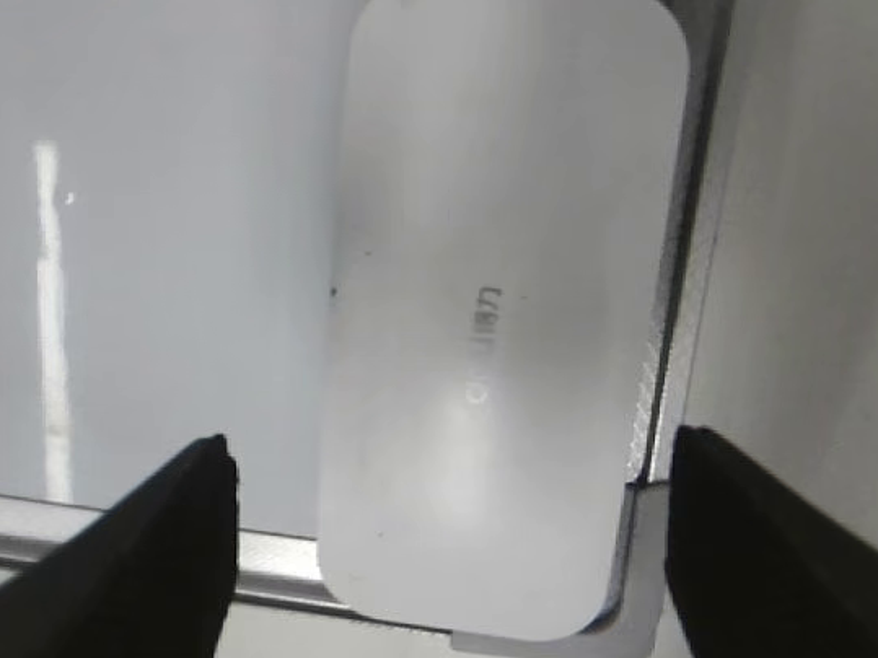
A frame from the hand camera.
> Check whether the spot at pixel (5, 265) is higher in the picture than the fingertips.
Yes.
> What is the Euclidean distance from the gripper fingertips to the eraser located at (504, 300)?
About 0.053 m.
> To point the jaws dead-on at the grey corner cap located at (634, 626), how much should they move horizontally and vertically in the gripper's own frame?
Right 0.044 m, down 0.070 m.
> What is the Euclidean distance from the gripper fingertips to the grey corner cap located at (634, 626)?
About 0.093 m.
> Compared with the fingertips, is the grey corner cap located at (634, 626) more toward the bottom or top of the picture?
Bottom.
